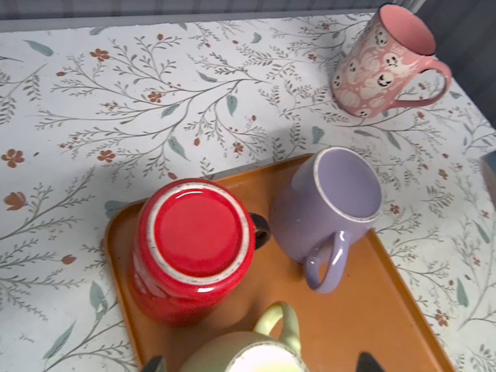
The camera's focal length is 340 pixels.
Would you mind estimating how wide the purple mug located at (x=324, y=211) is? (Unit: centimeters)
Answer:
8.2
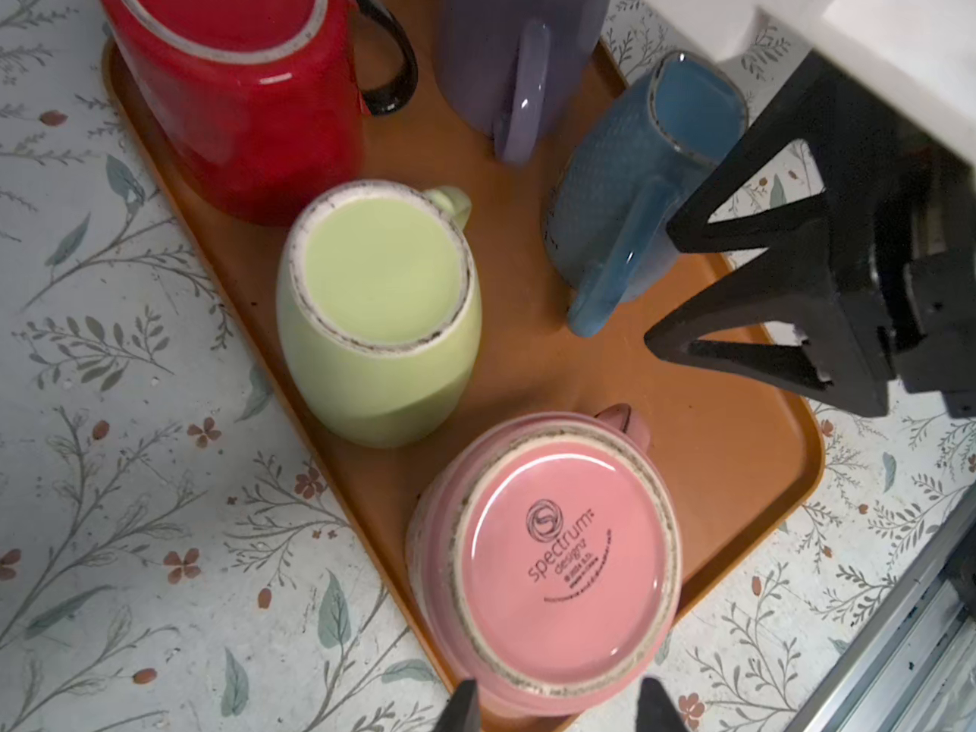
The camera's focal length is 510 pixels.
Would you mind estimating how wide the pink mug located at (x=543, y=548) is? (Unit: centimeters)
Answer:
8.4
